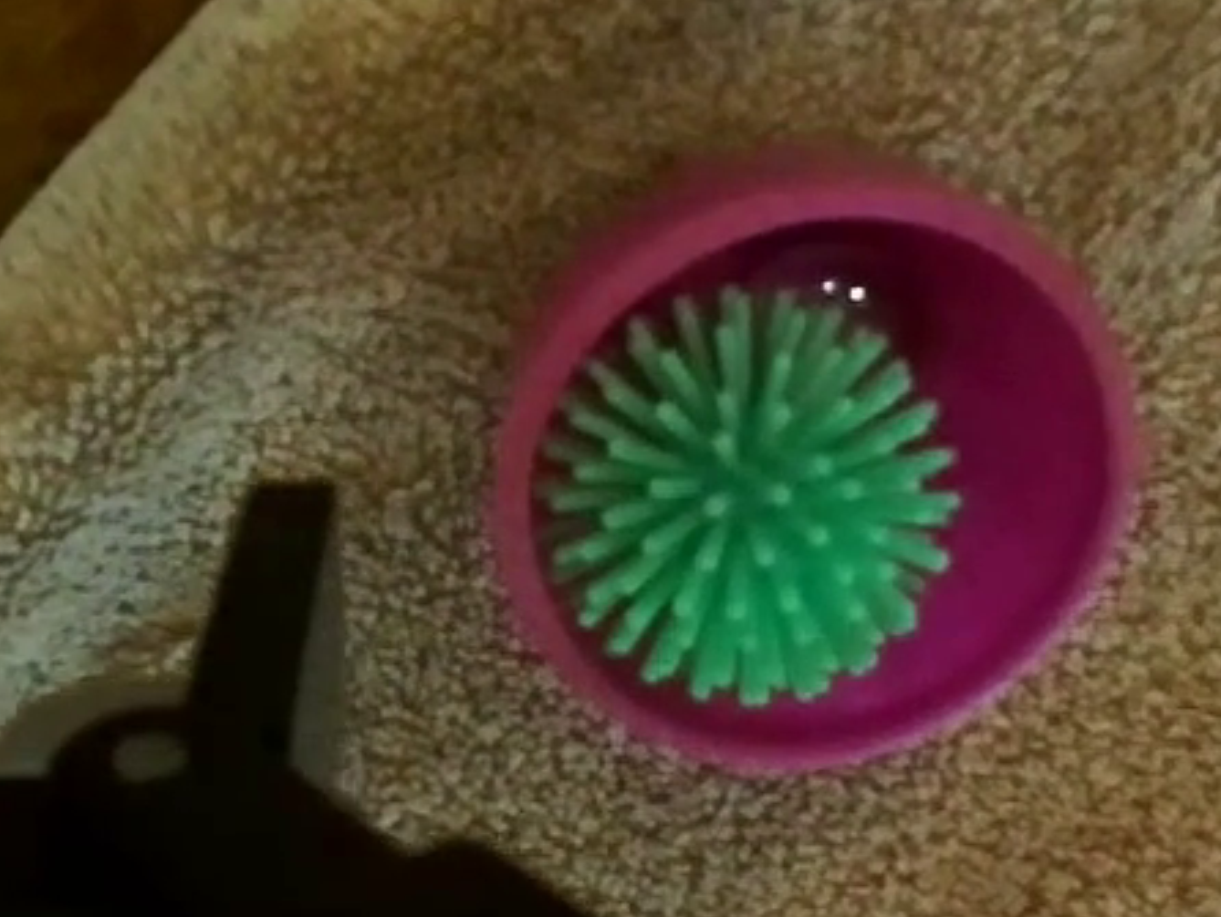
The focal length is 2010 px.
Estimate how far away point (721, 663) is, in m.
0.182
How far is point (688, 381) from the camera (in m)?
0.177
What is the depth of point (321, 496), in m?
0.152
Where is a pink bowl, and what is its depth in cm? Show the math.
Pixel: (1038, 458)
Edges: (679, 758), (940, 184)
Apparent size = sqrt((940 - 679)^2 + (758 - 184)^2) = 631 px
Real size: about 6.0 cm
Depth = focal length * real size / apparent size = 2010 * 6.0 / 631 = 19.1 cm
